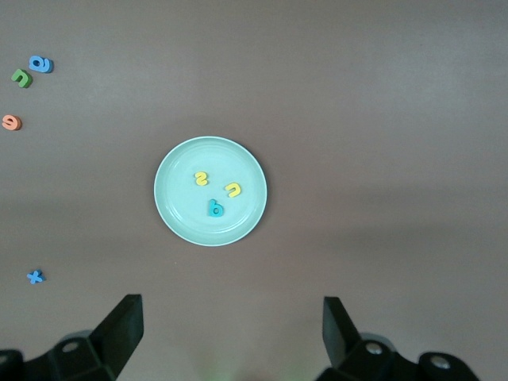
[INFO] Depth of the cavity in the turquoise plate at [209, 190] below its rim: 0.6 inches
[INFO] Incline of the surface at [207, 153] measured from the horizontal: 10°
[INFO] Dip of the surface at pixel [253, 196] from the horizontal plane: 18°
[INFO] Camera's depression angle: 78°
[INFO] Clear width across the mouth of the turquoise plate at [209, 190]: 7.4 inches
